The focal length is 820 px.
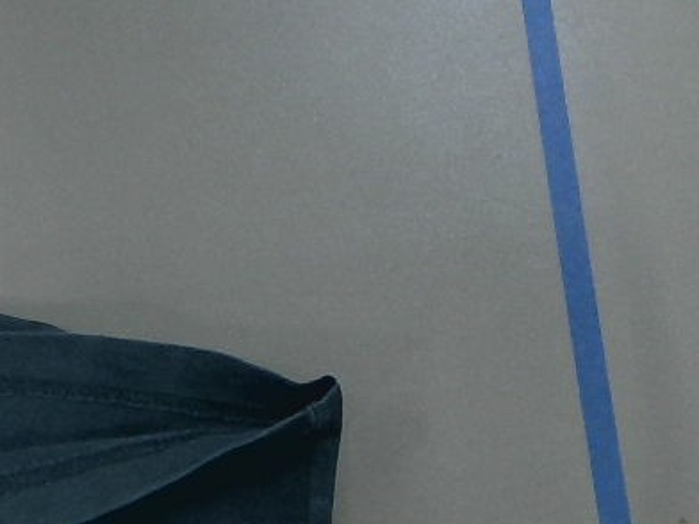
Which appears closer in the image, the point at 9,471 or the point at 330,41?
the point at 9,471

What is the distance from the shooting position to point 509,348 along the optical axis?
10.89 inches

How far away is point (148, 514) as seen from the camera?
0.870 feet

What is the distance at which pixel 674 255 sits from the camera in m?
0.28

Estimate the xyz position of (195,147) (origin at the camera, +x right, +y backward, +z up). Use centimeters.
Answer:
(-5.6, -29.7, 4.1)

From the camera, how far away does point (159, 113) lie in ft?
0.98

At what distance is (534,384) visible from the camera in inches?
10.79

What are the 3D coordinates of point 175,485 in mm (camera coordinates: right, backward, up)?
(-56, -264, -73)

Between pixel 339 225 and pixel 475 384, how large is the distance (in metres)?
0.07

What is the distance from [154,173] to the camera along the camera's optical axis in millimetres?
297

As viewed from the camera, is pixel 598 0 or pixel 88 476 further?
pixel 598 0

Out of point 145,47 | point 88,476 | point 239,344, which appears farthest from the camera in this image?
point 145,47

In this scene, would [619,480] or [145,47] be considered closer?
[619,480]

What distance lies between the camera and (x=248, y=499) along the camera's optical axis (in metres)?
0.27

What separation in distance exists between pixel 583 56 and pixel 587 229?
0.06m

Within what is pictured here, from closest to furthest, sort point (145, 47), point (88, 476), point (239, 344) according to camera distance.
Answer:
point (88, 476), point (239, 344), point (145, 47)

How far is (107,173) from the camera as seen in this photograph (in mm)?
298

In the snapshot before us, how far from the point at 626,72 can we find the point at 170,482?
0.680 ft

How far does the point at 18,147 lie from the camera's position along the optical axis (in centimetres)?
30.2

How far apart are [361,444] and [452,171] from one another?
99mm

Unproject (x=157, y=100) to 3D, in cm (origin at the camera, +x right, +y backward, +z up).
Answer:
(-7.0, -30.1, 5.9)

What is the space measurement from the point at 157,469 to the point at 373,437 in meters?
0.07

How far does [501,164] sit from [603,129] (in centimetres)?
3.7
